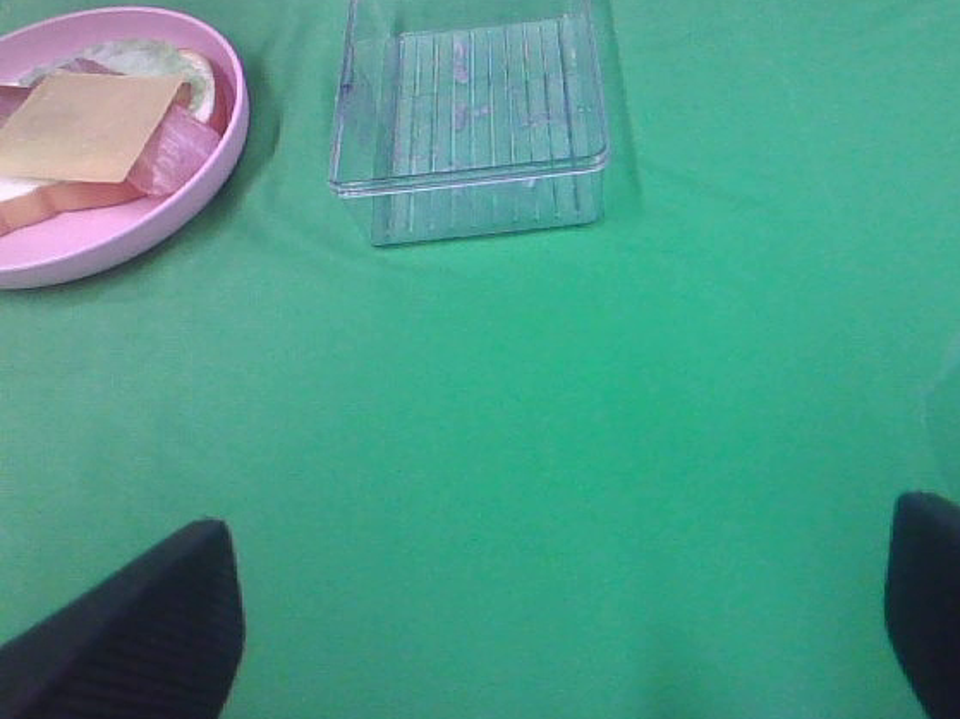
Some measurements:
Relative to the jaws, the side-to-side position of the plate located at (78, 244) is 0.236m left.
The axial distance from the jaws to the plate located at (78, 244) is 0.339m.
